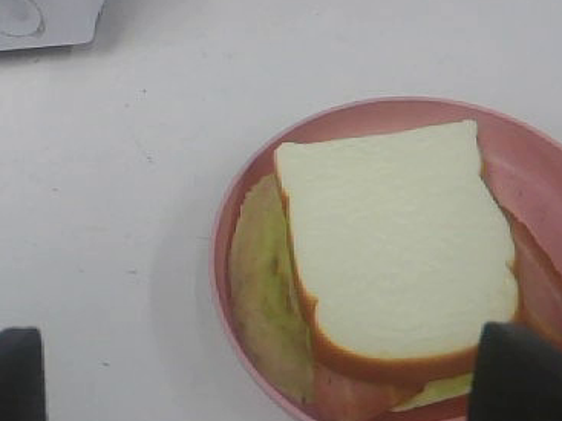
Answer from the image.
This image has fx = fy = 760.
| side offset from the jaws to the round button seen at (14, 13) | Left by 0.15m |
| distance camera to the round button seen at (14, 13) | 0.50m |
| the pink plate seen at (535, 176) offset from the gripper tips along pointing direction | 0.30m |
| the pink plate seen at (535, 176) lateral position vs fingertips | Right by 0.16m |
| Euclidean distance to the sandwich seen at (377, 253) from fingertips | 0.24m |
